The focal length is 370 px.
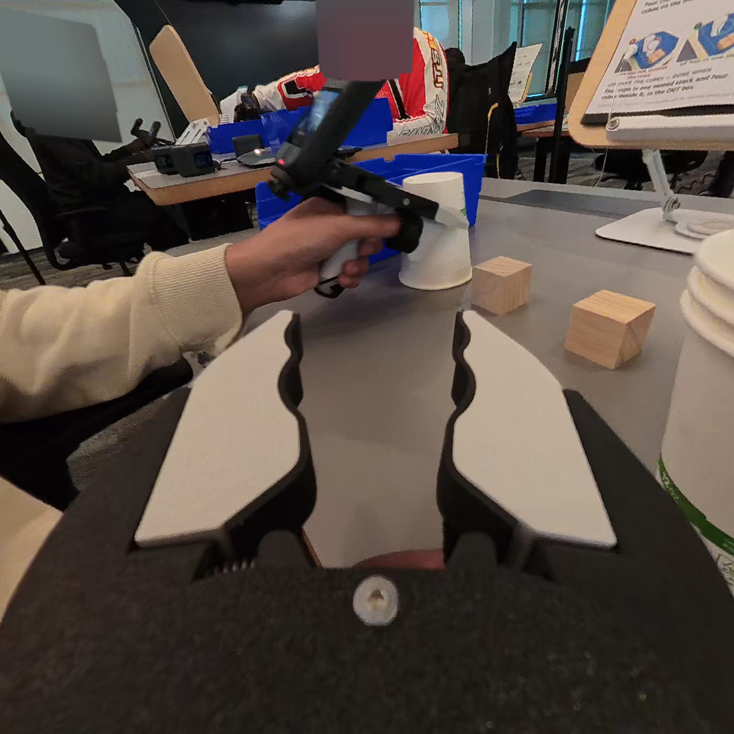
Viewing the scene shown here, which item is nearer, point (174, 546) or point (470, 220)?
point (174, 546)

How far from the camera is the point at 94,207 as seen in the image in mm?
1856

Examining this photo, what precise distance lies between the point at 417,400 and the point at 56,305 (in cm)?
30.0

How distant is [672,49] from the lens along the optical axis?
1.146 ft

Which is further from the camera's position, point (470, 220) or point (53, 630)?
point (470, 220)

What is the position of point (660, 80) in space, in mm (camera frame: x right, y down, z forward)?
(306, -301, 357)

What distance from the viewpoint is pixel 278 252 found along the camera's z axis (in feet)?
1.03

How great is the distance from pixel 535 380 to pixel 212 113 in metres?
1.32

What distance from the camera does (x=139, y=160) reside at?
1.92m

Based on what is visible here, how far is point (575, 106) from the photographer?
43.1 centimetres

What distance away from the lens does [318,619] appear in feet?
0.16

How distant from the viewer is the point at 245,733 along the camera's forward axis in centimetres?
4.2

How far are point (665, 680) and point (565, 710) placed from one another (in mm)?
13

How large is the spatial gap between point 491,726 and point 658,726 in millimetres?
18

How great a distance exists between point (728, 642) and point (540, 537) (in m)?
0.02

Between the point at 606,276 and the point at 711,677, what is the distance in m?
0.42

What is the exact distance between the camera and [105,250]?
1.99 meters

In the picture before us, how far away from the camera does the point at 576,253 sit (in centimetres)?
44.2

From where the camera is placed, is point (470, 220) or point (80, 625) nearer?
point (80, 625)

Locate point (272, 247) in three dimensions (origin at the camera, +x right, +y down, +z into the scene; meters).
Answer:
(-0.079, -0.104, 0.314)

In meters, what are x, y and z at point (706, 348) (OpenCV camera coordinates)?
(0.105, -0.006, 0.112)
